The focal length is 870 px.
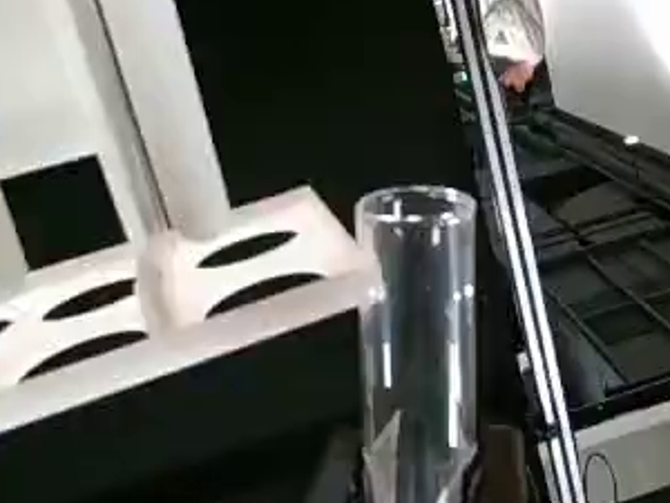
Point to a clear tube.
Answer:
(416, 383)

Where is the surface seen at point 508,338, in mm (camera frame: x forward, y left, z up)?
(1402, -283, -142)

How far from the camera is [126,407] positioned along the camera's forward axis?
1.428 m

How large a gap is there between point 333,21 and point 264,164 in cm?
23.6

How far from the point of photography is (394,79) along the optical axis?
129.9cm

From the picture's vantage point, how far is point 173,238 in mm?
175

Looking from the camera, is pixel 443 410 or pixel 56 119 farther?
pixel 56 119

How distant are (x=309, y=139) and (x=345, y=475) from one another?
1.199m

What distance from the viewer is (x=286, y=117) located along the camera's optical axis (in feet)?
4.282

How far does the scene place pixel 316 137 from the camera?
1.317 metres

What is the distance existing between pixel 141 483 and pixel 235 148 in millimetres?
561

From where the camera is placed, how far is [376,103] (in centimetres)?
130.8

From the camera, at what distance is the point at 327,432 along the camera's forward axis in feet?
4.825

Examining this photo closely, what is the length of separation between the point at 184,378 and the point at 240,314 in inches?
51.59

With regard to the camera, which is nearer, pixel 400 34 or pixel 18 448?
pixel 400 34

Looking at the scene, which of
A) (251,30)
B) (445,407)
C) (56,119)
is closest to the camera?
(445,407)

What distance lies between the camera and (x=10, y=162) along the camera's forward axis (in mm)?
161

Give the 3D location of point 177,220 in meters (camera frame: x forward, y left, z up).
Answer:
(0.131, 0.022, 0.005)
